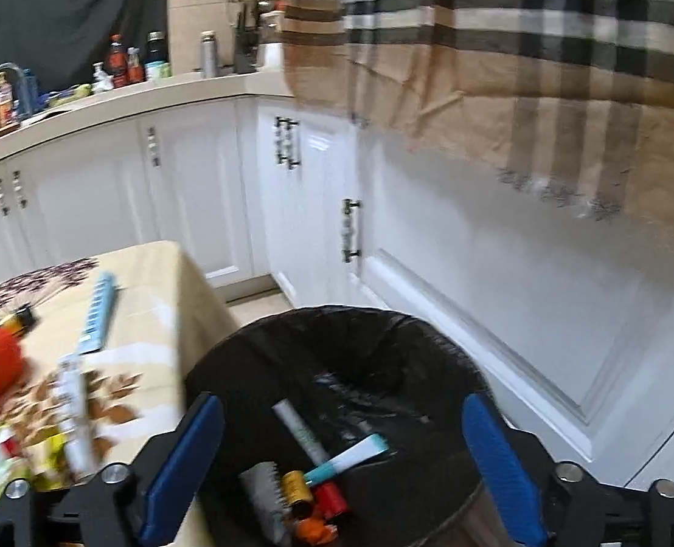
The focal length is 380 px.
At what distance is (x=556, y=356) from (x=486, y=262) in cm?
13.1

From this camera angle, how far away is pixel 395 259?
1.898 ft

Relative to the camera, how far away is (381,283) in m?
0.623

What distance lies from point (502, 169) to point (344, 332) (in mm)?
233

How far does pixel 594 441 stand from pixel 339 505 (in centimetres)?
27.2

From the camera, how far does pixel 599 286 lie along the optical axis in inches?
10.61

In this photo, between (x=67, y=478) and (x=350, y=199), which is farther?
(x=350, y=199)

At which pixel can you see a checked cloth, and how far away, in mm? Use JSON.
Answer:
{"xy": [586, 60], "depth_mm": 182}

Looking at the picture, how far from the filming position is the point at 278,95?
843 millimetres

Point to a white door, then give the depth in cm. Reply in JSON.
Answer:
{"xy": [525, 297], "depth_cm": 35.7}

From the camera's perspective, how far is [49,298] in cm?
29.4

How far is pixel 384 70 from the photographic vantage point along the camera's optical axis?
14.69 inches

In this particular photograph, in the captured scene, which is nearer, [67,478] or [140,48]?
[67,478]

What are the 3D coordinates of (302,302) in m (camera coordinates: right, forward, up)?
(-0.100, 1.071, -0.082)

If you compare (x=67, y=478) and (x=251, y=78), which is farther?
(x=251, y=78)

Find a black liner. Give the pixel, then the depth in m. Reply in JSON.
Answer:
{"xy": [403, 346], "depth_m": 0.384}

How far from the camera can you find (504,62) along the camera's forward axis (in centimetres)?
24.1

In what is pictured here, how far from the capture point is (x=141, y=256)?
1.162 feet

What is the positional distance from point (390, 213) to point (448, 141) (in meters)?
0.238

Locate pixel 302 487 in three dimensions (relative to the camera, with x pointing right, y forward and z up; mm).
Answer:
(-35, 318, -205)
